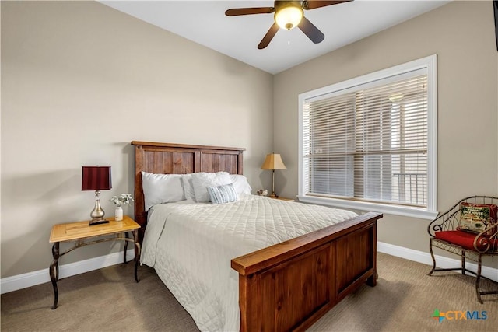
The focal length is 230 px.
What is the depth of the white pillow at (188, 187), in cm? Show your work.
Endpoints: (186, 174), (189, 200)
Physical size ≈ 34.2 cm
Apparent size = √((189 − 186)² + (200 − 174)²) = 26 px
Distance from the camera = focal length × physical size ÷ apparent size = 230 × 34.2 ÷ 26 = 302.5 cm
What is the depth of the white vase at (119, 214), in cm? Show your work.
Endpoints: (119, 206), (119, 221)
Physical size ≈ 16.3 cm
Apparent size = 221 − 206 = 15 px
Distance from the camera = focal length × physical size ÷ apparent size = 230 × 16.3 ÷ 15 = 249.9 cm
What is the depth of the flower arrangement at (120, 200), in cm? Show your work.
Endpoints: (110, 200), (131, 195)
Physical size ≈ 24.4 cm
Apparent size = √((131 − 110)² + (200 − 195)²) = 22 px
Distance from the camera = focal length × physical size ÷ apparent size = 230 × 24.4 ÷ 22 = 255.1 cm
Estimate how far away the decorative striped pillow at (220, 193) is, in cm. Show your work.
Endpoints: (209, 196), (236, 191)
Physical size ≈ 33.1 cm
Apparent size = √((236 − 209)² + (196 − 191)²) = 27 px
Distance from the camera = focal length × physical size ÷ apparent size = 230 × 33.1 ÷ 27 = 282.0 cm
